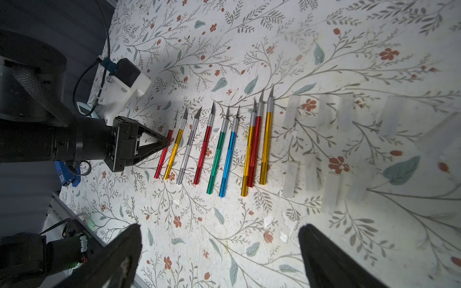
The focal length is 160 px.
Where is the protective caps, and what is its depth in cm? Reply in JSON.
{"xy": [291, 179], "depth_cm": 19.8}
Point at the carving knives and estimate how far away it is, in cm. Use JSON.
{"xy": [217, 154], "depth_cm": 25.5}
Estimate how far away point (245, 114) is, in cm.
25.1
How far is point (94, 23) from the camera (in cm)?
59.9
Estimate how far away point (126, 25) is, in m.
0.531
